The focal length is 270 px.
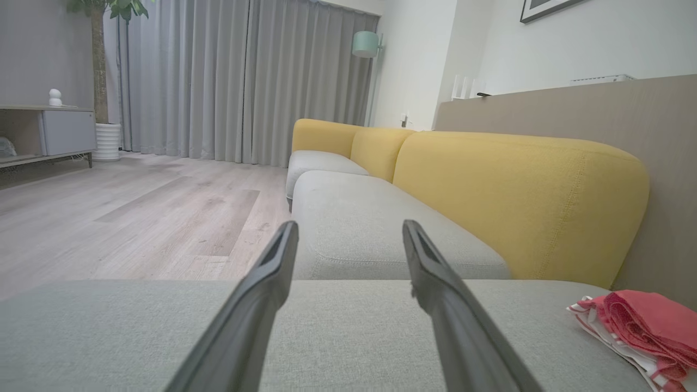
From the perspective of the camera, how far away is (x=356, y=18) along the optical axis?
10.797 feet

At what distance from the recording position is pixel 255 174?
290.6 cm

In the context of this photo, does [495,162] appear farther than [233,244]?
No

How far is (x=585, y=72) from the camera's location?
1.130m

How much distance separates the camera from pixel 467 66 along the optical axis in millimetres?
1790

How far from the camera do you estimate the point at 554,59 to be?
128.0 centimetres

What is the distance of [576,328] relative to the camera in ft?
1.203

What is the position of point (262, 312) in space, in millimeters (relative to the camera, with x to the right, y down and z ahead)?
(-22, 28, 69)

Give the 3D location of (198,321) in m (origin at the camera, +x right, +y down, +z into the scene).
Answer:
(-0.170, 0.130, 0.297)

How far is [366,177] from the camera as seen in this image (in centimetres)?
152.1

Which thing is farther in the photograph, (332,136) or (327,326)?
(332,136)

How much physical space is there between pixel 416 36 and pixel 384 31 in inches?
42.85

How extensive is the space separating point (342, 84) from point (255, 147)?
55.17 inches

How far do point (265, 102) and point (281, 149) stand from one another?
24.22 inches

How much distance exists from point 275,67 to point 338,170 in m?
2.240

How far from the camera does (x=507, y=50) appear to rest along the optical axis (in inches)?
62.51

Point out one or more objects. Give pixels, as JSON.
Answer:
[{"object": "garment", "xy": [650, 326]}]

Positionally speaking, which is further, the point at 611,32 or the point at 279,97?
the point at 279,97
